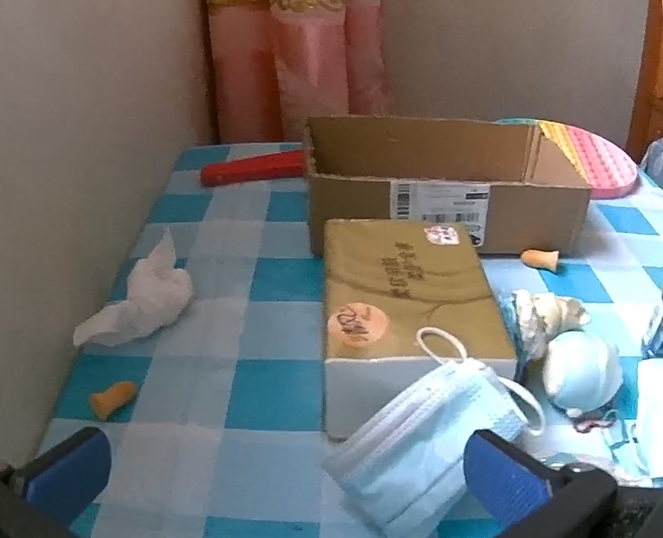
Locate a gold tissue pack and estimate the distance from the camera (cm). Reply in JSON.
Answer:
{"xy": [404, 297], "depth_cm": 28.3}

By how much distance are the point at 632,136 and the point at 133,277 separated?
4.105 feet

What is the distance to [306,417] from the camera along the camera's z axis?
29.3 cm

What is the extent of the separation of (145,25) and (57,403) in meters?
0.35

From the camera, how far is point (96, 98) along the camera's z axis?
1.177ft

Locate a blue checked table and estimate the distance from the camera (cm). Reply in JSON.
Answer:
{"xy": [244, 384], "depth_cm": 31.3}

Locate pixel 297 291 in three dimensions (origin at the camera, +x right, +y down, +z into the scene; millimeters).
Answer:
(-25, 16, 388)

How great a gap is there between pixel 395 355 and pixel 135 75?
349 millimetres

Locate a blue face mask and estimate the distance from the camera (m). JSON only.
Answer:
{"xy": [433, 457], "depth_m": 0.218}

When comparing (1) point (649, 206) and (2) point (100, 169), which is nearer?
(2) point (100, 169)

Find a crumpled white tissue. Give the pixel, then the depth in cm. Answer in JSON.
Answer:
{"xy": [149, 304], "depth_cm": 33.9}

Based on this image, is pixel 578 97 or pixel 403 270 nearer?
pixel 403 270

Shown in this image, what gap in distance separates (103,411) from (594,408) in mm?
282

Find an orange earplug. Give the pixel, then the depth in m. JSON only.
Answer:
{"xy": [110, 399], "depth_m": 0.287}

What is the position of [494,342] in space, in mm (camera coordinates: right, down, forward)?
(80, 35, 256)

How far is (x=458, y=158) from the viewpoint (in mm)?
515

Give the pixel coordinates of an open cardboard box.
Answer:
(440,181)

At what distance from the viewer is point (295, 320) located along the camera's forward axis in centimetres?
36.1

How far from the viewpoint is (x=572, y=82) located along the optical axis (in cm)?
121.6

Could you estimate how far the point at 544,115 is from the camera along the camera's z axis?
1272 mm

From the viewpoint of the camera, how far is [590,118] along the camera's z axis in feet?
4.15

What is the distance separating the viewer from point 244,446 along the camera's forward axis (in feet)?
0.90

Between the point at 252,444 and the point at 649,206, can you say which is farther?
the point at 649,206
